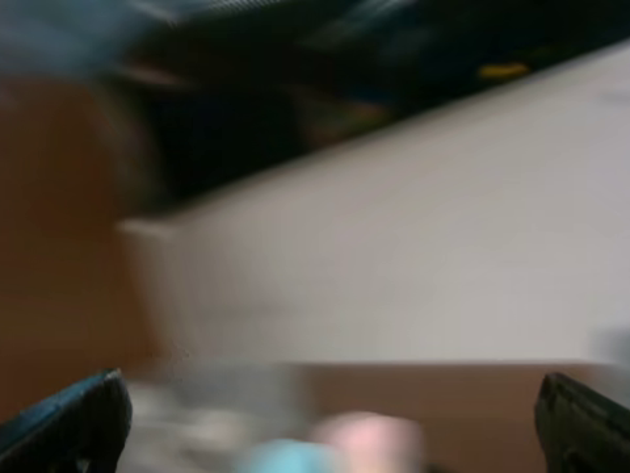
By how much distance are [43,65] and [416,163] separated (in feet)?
3.749

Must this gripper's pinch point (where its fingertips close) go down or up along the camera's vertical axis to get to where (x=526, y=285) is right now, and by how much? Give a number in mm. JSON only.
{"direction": "down", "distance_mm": 36}

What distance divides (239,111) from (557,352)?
0.742m

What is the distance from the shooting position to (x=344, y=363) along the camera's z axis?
806 mm

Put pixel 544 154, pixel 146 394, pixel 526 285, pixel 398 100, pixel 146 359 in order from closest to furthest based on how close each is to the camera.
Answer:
pixel 544 154 < pixel 526 285 < pixel 398 100 < pixel 146 394 < pixel 146 359

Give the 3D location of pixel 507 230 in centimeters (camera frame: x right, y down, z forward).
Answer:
(27.5, -0.8, 59.8)

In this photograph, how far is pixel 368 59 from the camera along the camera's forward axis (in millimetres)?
693

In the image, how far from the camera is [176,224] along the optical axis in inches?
40.07

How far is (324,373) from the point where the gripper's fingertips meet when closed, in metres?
0.723

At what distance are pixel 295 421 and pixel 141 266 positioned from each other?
0.607m

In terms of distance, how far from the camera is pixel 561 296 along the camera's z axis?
57.7cm

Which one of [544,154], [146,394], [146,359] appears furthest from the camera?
[146,359]

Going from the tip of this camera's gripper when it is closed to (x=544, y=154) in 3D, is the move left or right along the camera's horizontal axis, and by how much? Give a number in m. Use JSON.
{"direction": "right", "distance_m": 0.298}

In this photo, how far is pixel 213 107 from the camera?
96.1 cm

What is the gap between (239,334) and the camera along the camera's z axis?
0.990 metres

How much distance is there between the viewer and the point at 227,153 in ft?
3.192

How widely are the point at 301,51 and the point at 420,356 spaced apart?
1.913 ft

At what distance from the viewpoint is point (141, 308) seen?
41.04 inches

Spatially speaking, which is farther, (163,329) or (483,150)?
(163,329)

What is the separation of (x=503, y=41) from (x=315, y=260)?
0.469 metres

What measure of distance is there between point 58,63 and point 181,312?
769 millimetres

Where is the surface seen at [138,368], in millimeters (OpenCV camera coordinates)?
(-417, 313, 1023)

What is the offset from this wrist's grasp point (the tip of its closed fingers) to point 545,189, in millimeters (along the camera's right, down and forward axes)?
(305, -97, 461)

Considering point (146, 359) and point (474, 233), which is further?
point (146, 359)

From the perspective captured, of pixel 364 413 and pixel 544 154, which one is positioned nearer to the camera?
pixel 544 154

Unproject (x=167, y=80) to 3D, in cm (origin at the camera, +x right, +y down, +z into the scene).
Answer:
(-35.0, -37.0, 102.0)

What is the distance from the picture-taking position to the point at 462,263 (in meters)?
0.646
